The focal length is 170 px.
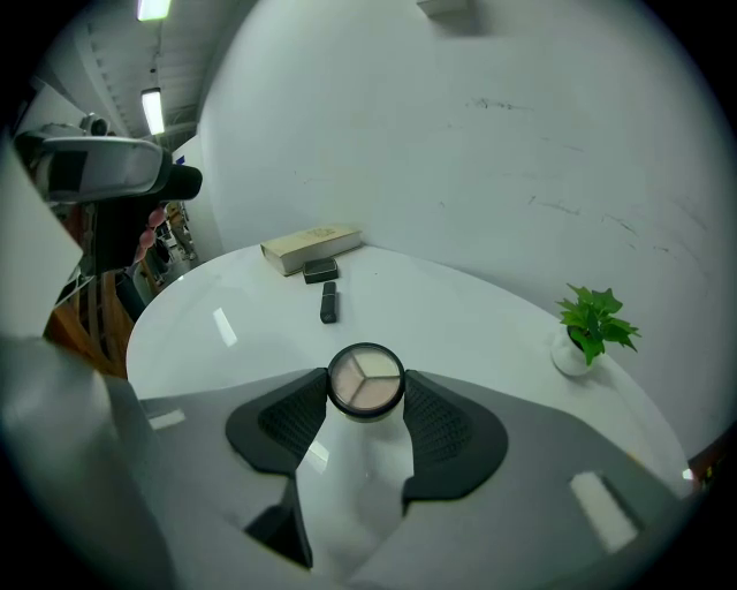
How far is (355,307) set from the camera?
254mm

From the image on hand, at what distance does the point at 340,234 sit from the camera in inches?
16.05

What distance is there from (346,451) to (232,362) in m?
0.17

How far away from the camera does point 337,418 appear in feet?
0.39

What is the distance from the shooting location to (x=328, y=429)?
11.2 centimetres

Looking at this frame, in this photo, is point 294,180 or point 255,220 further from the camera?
point 255,220

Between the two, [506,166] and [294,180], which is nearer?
[506,166]

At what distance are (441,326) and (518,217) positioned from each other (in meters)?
0.23

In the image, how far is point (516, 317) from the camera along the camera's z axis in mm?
215

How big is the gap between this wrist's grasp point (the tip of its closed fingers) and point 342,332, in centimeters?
11.1

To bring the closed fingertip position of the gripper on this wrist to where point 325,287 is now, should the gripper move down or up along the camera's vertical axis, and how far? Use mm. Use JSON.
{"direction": "up", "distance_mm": 56}

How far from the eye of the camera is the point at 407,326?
8.61 inches

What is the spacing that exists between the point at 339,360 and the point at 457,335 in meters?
0.16

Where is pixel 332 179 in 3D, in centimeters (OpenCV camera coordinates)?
(-10.3, -31.1, 43.9)

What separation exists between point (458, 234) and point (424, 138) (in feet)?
0.65

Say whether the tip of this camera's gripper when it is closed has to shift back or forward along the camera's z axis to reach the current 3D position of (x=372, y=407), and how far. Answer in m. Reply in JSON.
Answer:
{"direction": "back", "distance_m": 0.020}

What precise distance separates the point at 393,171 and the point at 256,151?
0.78 metres

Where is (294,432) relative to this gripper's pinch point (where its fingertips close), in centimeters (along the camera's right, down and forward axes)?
(-2.6, 1.1, -4.5)

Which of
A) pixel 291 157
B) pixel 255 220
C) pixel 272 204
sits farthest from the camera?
pixel 255 220

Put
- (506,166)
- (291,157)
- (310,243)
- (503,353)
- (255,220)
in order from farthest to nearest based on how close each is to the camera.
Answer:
(255,220) > (291,157) > (310,243) > (506,166) > (503,353)

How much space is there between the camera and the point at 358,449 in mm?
102

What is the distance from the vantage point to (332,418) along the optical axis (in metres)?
0.12

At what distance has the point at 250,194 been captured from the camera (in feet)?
2.76

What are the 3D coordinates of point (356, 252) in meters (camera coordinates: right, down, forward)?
(-0.031, -0.091, 0.429)

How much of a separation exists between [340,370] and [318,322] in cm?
14.1

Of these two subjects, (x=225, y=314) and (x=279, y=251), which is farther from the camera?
(x=279, y=251)

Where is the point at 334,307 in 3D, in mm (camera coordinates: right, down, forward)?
(-46, 24, 229)
